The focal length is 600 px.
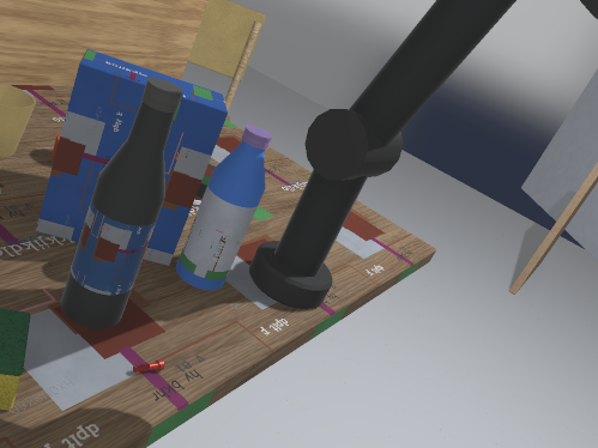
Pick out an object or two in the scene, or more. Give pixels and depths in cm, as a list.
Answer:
- bottle (122, 215): 48.4 cm
- cup (0, 119): 69.4 cm

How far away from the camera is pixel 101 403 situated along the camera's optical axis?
1.524 ft

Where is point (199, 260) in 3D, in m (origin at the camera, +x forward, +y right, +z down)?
(0.652, -0.110, 0.040)

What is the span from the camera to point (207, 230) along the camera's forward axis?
2.092 ft

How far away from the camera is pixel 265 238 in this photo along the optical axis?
0.84 metres

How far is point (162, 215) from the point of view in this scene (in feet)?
2.11

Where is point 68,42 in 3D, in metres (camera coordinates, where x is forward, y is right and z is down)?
(1.010, -0.407, -0.323)

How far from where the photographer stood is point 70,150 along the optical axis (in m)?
0.59

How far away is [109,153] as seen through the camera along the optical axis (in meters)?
0.60

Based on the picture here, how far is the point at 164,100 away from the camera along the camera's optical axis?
1.507 feet

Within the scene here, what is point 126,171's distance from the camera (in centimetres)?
47.5
